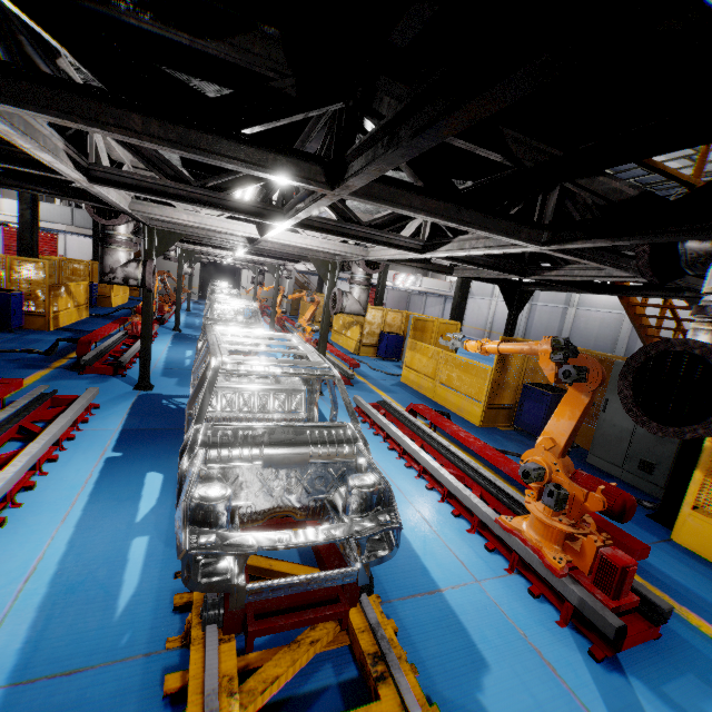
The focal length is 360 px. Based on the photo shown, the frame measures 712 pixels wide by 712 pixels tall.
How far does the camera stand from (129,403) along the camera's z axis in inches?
271

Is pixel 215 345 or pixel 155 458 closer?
pixel 215 345

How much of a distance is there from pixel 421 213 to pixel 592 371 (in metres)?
2.57

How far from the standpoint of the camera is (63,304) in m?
12.6

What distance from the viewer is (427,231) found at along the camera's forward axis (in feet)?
16.3

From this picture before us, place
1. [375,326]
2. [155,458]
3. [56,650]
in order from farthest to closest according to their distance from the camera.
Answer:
[375,326]
[155,458]
[56,650]

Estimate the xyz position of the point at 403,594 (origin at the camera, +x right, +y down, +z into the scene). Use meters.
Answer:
(0.45, 2.28, 3.40)

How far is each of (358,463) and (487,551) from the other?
6.83 ft

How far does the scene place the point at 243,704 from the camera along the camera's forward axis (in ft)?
7.18

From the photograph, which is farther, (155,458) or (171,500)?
(155,458)

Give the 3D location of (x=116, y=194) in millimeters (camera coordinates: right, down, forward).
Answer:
(-3130, -2114, 4648)

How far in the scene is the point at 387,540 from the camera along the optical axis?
9.77 feet

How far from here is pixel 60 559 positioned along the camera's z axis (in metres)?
3.21

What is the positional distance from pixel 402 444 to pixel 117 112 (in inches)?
218

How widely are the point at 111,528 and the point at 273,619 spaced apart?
2235 millimetres

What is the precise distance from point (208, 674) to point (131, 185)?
14.0 ft

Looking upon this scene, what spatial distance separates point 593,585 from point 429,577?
1511 millimetres

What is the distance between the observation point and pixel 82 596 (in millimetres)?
2895

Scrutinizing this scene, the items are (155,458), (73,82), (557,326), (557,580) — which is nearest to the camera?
(73,82)

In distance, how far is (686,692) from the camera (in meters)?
2.88

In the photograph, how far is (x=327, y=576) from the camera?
8.55 ft

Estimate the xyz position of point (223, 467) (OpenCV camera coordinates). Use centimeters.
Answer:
(-117, 98, 312)

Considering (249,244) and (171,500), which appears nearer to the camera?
(171,500)
